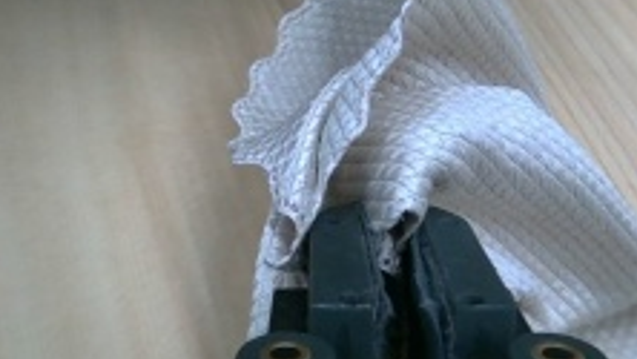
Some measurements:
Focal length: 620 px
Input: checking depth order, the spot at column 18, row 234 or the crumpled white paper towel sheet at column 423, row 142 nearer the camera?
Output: crumpled white paper towel sheet at column 423, row 142
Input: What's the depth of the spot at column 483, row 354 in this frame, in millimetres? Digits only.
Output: 74
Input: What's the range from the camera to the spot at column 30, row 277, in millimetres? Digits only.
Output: 165
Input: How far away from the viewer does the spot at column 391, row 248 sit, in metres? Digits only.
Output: 0.098
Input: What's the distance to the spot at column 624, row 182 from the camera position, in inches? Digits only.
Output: 7.8
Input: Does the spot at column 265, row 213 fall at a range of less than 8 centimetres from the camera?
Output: No
